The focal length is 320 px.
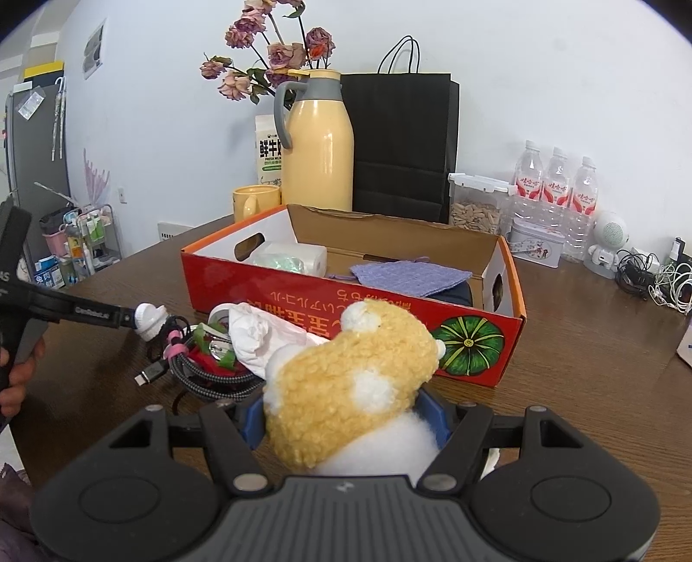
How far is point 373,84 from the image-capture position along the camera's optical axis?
535 millimetres

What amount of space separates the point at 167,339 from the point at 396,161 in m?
0.536

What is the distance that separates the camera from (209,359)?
228mm

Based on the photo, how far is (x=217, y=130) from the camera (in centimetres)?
88.2

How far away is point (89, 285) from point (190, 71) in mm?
939

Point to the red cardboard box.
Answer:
(346,303)

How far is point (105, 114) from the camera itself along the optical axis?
1.137 m

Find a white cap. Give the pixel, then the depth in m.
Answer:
(149, 322), 0.240 m

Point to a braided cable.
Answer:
(208,376)

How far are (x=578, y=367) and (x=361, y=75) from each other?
64.7cm

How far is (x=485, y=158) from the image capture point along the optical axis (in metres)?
0.591

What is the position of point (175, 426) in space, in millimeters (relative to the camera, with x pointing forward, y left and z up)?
(81, 51, -34)

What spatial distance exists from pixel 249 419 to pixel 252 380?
13.9cm

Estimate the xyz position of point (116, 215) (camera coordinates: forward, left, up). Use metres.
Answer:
(1.435, 1.317, 0.555)

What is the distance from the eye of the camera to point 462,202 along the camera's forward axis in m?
0.545

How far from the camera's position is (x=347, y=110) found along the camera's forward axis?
1.926 feet

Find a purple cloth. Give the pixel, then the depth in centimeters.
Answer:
(411, 277), 36.8 centimeters

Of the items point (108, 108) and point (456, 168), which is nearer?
point (456, 168)

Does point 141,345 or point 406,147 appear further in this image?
point 406,147

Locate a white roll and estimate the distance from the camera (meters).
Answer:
(294,260), 0.345 meters

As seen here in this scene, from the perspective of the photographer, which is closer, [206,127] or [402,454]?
[402,454]

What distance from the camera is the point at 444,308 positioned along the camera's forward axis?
22.7cm
